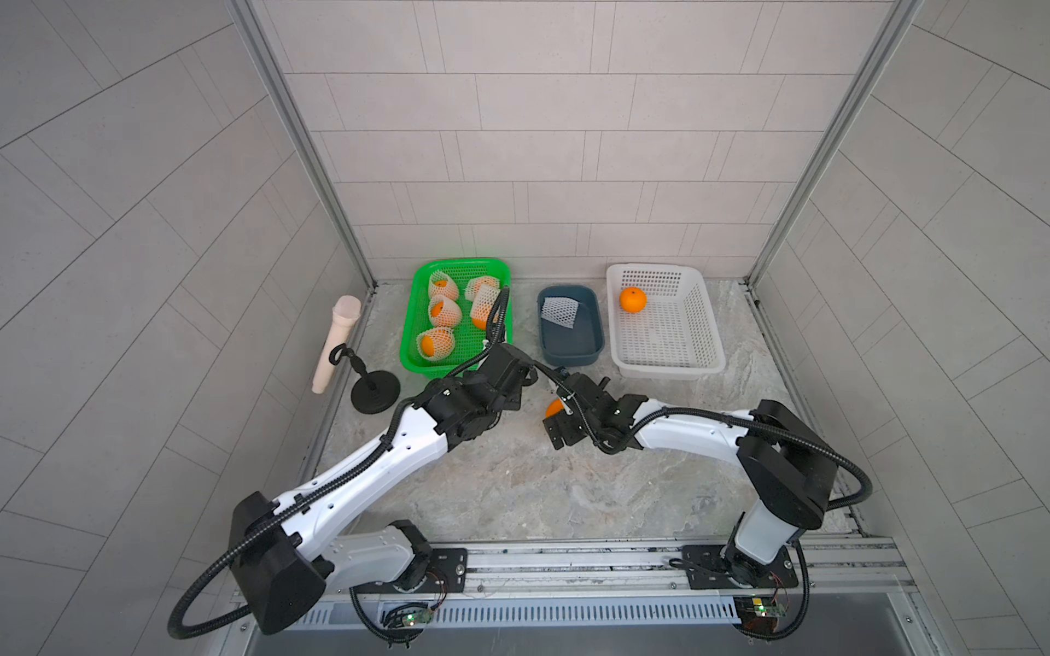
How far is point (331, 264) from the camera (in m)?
1.035
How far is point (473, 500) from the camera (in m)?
0.823
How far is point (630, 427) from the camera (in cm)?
60.9
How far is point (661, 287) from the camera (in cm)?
116.1
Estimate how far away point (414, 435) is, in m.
0.478
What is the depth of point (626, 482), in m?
0.850
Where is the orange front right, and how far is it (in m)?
(633, 299), 1.122 m
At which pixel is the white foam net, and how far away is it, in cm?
(561, 310), 108.8 cm
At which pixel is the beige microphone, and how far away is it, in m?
(346, 309), 0.763 m
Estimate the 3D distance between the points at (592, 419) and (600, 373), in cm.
35.6
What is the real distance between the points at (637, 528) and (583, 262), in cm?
71.6
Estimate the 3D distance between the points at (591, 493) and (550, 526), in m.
0.106
